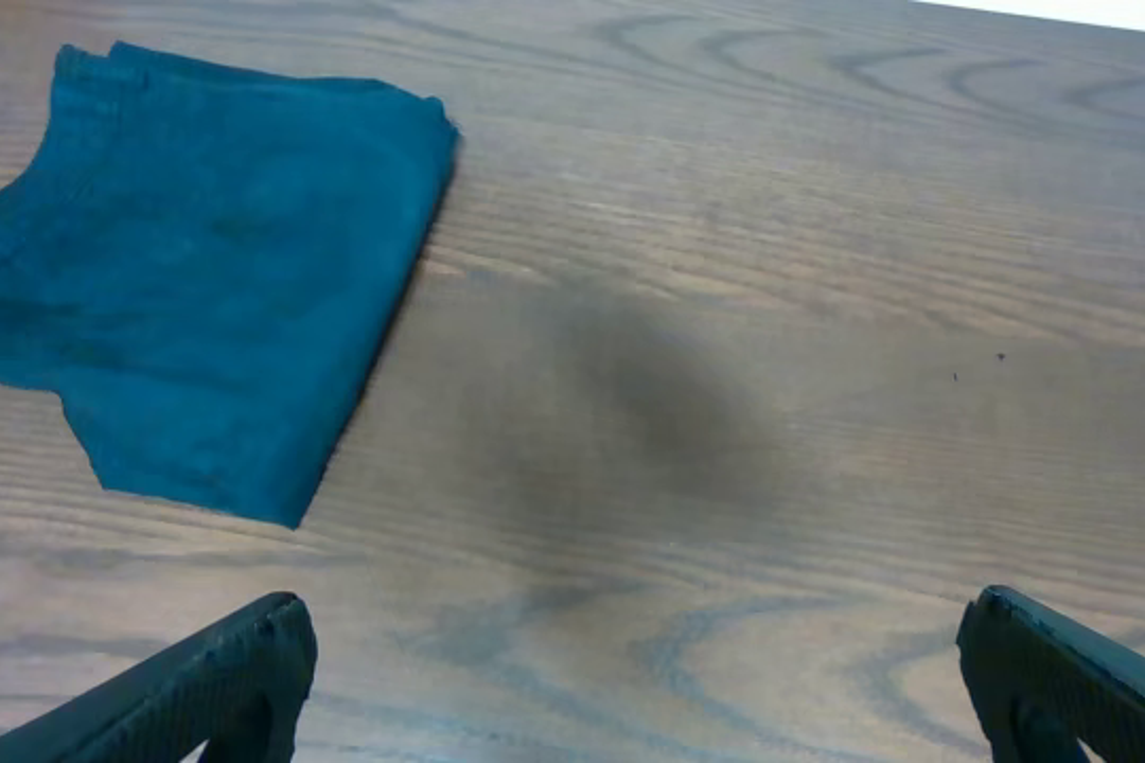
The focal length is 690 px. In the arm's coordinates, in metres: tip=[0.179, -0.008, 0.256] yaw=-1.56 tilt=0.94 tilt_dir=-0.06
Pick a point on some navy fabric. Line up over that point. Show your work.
Navy fabric: at (185, 261)
Where the gripper would land: (579, 709)
Gap right in the picture ~ -0.237 m
Gap up in the picture ~ 0.226 m
Picture right, in the arm's axes = (cos(yaw), sin(yaw)) = (cos(-1.56), sin(-1.56)) = (0.011, -1.000)
Picture up, in the arm's axes = (-sin(yaw), cos(yaw)) = (1.000, 0.011)
Move = gap right * picture right + gap up * picture up = -0.237 * (0.011, -1.000) + 0.226 * (1.000, 0.011) = (0.223, 0.239) m
Goal = tip + move = (0.179, -0.008) + (0.223, 0.239) = (0.402, 0.231) m
Length of the move = sqrt(0.223**2 + 0.239**2) = 0.327 m
Lined up before moving (within 0.02 m)? 0.327 >= 0.02, so no
